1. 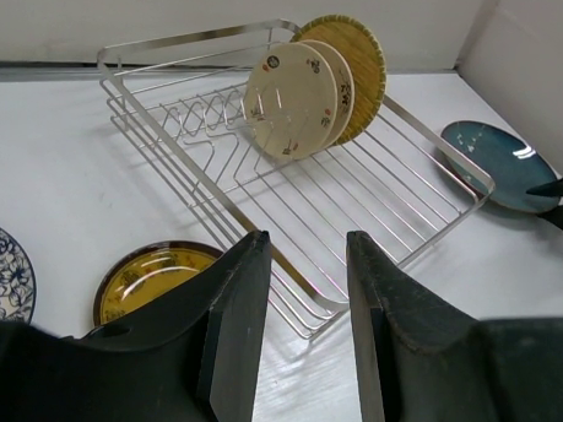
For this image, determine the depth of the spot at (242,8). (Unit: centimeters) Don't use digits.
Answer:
seventy-three centimetres
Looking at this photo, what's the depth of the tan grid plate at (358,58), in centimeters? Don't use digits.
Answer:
sixty-one centimetres
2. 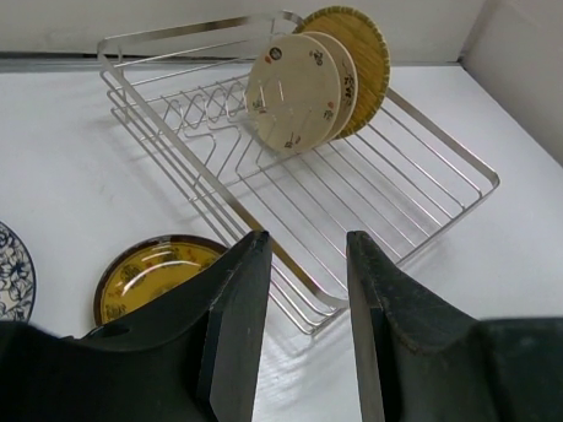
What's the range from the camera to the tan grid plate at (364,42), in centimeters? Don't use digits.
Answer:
sixty centimetres
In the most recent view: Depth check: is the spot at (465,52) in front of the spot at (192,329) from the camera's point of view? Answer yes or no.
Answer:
no
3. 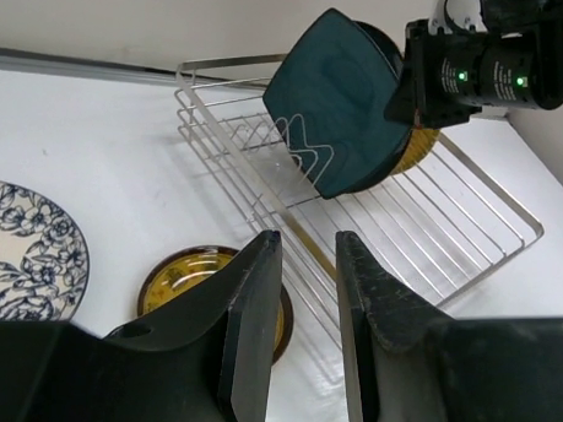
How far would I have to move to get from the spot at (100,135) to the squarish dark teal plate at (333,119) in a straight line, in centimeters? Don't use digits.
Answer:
twenty-nine centimetres
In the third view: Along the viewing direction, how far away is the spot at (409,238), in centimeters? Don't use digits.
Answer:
sixty-five centimetres
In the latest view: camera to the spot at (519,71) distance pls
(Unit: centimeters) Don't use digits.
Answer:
thirty-three centimetres
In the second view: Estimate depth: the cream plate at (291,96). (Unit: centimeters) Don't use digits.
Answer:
sixty-two centimetres
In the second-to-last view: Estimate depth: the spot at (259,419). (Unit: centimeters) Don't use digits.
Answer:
forty-two centimetres
